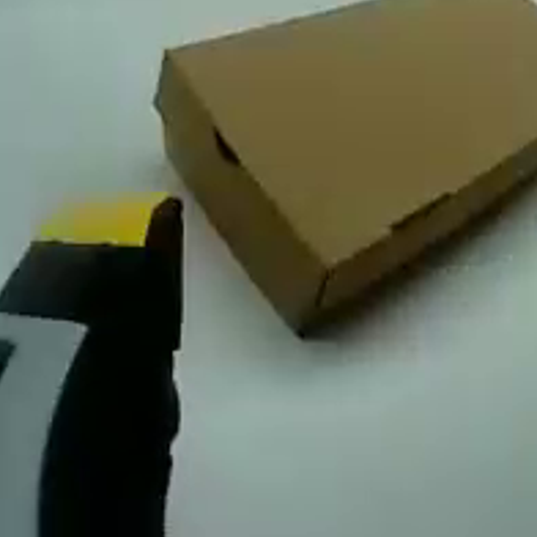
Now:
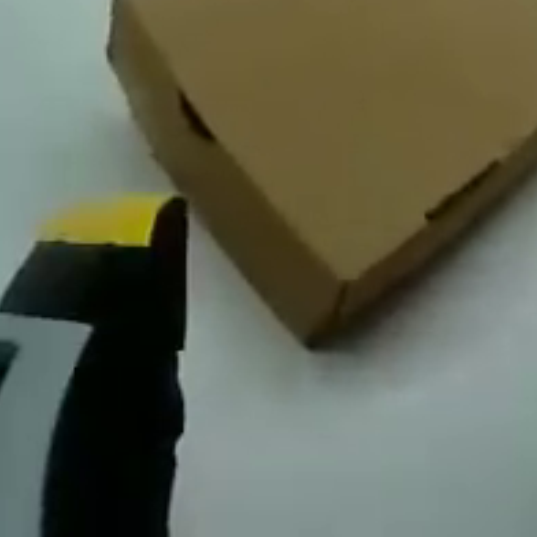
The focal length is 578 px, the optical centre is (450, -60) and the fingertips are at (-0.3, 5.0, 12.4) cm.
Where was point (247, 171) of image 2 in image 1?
[262, 184]
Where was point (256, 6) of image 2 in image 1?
[276, 71]
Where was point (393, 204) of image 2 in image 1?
[370, 215]
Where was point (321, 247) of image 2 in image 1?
[315, 241]
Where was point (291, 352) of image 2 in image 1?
[283, 338]
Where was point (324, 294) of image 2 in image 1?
[310, 281]
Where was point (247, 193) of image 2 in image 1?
[259, 200]
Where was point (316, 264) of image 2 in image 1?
[310, 253]
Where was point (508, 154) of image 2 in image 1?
[460, 188]
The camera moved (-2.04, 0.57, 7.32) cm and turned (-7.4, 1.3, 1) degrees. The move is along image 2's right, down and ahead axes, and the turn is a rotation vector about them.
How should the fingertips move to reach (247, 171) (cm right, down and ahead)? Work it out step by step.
Same point in image 1: (262, 184)
Lens distortion: too large to triangulate
Depth by eye ≈ 17.1 cm
Right of the camera ≈ -6.7 cm
Down from the camera ≈ 7.6 cm
From the fingertips = (right, down, depth) - fingertips = (-6.7, 7.6, 17.1) - (-0.3, 5.0, 12.4) = (-6.4, 2.6, 4.7) cm
Between the fingers? no
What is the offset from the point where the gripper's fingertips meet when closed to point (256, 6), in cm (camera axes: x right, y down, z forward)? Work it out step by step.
Same point in image 1: (276, 71)
Lens distortion: too large to triangulate
Depth by eye ≈ 23.4 cm
Right of the camera ≈ -8.2 cm
Down from the camera ≈ 2.8 cm
From the fingertips = (right, down, depth) - fingertips = (-8.2, 2.8, 23.4) - (-0.3, 5.0, 12.4) = (-7.9, -2.2, 11.0) cm
Between the fingers? no
